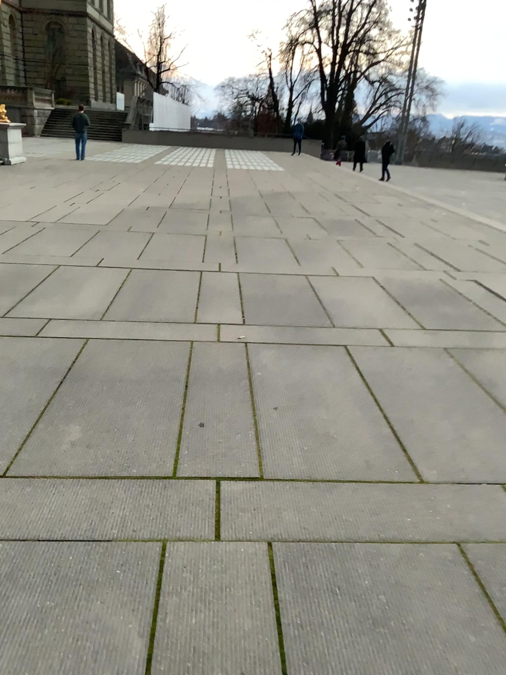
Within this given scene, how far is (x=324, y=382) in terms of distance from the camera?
3.47 metres

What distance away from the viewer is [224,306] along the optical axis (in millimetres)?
4730

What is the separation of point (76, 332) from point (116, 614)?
2579mm

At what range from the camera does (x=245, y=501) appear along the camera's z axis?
7.72ft

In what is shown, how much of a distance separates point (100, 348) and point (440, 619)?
2700 mm

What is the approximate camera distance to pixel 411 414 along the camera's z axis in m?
3.14

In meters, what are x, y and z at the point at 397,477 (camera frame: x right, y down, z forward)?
(0.67, 0.68, 2.57)

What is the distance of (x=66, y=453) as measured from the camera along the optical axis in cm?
261

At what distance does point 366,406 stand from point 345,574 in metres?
1.33

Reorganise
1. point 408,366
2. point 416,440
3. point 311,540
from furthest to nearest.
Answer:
point 408,366, point 416,440, point 311,540

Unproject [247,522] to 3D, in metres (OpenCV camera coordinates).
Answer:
(-0.02, 0.76, 2.23)

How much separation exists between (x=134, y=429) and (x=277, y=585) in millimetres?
1194

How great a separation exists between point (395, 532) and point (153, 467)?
109cm

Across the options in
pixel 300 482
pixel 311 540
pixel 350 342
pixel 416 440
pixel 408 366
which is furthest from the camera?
pixel 350 342

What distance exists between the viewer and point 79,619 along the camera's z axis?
1748 millimetres

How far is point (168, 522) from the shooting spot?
2201 mm

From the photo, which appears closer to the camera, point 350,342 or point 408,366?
point 408,366

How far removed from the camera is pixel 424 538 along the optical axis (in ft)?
7.17

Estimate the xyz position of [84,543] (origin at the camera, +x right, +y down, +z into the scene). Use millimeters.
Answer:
(-620, 788, 2066)

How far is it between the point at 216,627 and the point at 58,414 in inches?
62.3

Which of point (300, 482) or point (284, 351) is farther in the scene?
point (284, 351)

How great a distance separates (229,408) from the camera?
3094 mm
